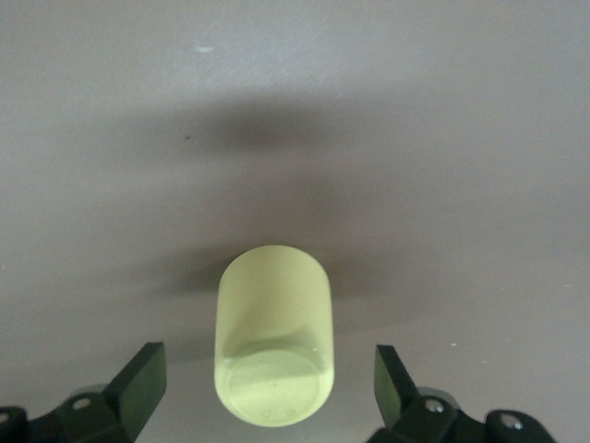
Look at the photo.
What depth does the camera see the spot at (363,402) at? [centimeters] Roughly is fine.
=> 28 cm
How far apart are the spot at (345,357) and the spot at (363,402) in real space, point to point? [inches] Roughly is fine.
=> 2 in
